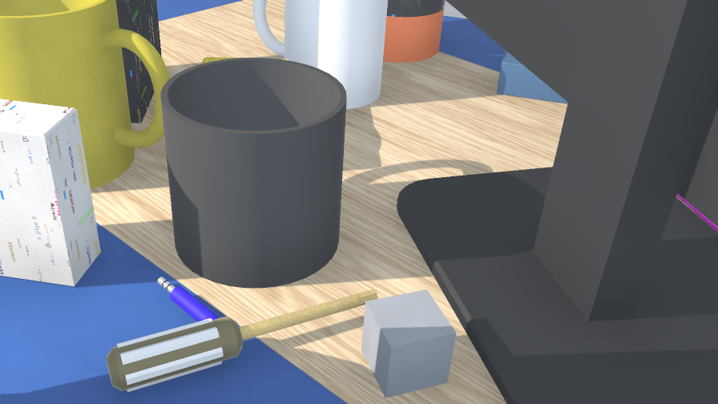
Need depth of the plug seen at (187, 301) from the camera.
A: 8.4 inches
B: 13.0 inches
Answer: B
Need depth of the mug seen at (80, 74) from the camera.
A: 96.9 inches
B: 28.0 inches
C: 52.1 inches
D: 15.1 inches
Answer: D
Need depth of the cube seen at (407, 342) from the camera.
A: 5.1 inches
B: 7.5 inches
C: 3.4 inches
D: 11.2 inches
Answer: D
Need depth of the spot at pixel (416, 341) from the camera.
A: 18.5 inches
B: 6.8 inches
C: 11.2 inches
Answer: C
